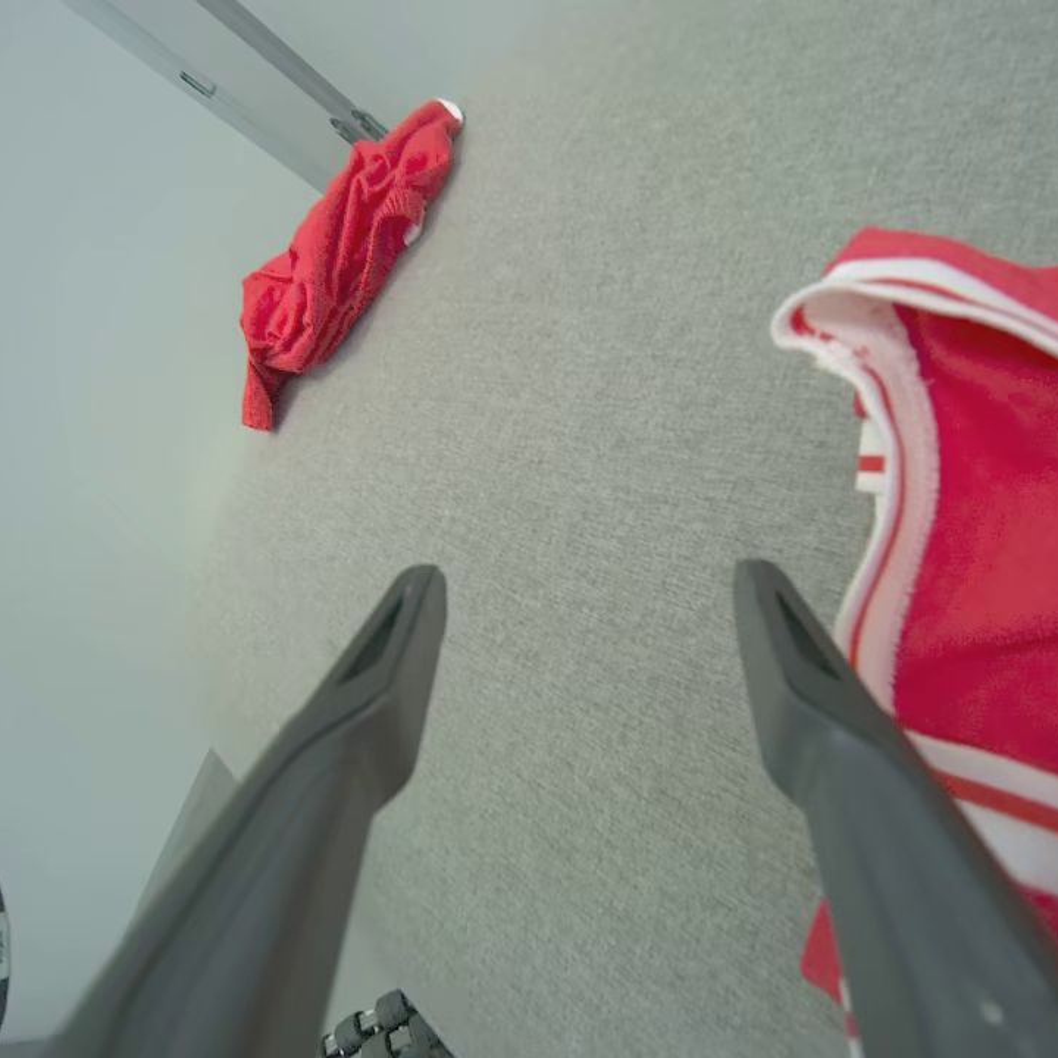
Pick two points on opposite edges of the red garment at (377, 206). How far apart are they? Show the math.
True size ≈ 21.1 cm
Edges: (248, 366), (456, 109)
Size in pixels = sqrt((456 - 248)^2 + (366 - 109)^2) = 331 px
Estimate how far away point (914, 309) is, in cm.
12.6
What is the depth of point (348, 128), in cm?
111.8
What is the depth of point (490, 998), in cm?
22.9
